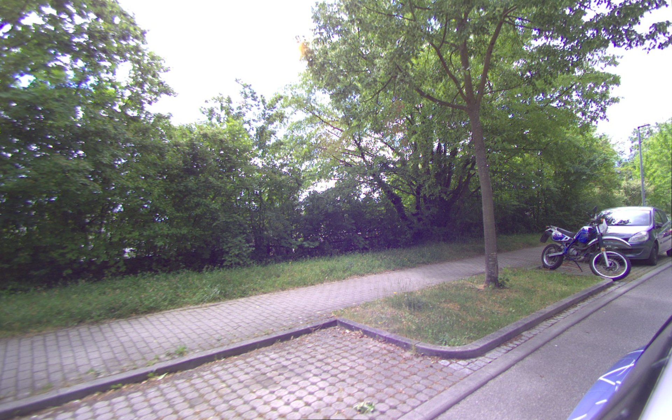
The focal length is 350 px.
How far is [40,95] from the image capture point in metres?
5.03

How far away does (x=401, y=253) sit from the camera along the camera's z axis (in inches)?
395

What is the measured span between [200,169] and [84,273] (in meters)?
3.05

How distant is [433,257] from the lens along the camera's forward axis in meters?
9.75

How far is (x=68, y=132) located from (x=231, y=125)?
3.27m

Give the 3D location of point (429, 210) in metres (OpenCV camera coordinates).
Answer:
(3.70, 0.17, 13.15)

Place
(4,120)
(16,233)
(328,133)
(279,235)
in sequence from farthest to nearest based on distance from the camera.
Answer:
1. (328,133)
2. (279,235)
3. (16,233)
4. (4,120)

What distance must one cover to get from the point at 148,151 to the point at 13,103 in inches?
83.9

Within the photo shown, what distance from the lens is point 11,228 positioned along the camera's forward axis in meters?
5.89

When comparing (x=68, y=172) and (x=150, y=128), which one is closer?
(x=68, y=172)

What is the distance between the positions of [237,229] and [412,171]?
7.24 meters

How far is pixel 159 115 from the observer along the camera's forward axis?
311 inches

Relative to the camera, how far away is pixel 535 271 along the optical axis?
7714 millimetres

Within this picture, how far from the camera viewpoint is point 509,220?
17520mm

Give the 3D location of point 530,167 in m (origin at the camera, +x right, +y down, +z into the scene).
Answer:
(8.87, -1.66, 15.50)

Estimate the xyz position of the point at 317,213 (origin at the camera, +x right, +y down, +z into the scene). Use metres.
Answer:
(-0.50, 0.27, 12.37)

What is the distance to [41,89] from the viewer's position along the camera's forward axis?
4.80m

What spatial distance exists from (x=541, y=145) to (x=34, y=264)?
15065 millimetres

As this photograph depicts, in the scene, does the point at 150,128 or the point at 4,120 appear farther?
the point at 150,128

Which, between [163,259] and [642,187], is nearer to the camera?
[163,259]

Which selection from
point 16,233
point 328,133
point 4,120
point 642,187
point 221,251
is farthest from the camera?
point 642,187

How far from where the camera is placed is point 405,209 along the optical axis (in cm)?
1489

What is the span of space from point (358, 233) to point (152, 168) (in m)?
9.34
